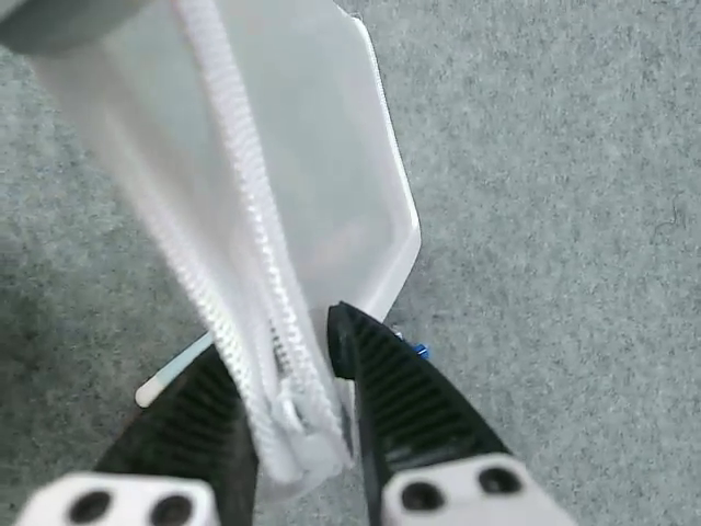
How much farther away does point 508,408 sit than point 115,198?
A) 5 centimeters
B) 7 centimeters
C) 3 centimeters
B) 7 centimeters
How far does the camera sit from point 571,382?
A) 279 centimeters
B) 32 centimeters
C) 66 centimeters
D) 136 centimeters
B) 32 centimeters
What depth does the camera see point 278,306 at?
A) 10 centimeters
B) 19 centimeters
A) 10 centimeters
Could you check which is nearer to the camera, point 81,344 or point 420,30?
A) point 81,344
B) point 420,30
A) point 81,344
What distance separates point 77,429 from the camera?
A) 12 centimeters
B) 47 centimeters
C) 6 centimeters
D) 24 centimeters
D) 24 centimeters
